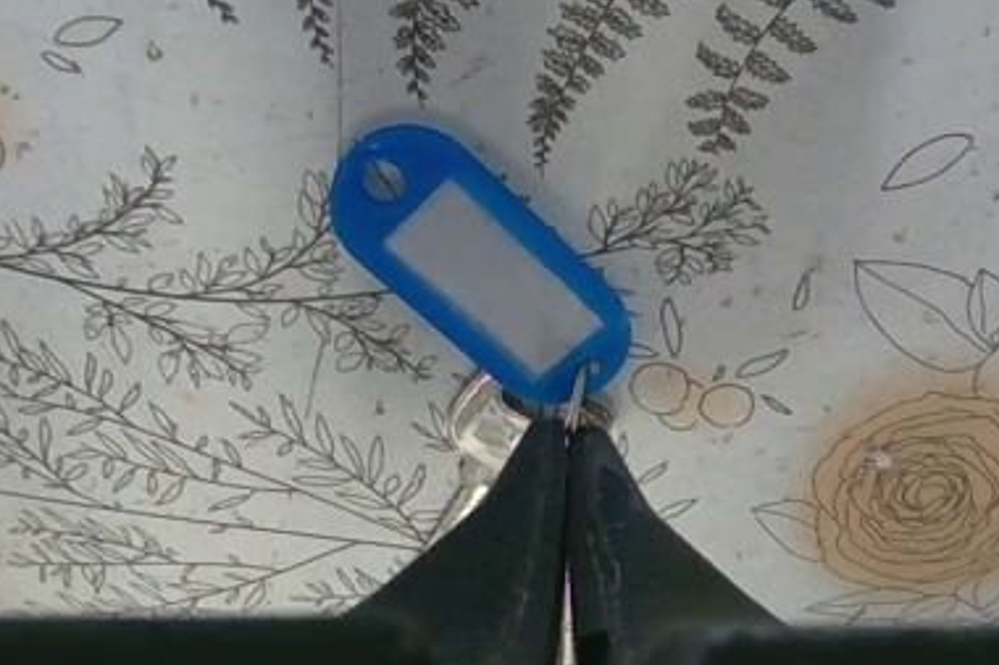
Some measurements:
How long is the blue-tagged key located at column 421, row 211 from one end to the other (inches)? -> 1.9
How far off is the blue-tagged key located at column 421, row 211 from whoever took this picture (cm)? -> 13.9
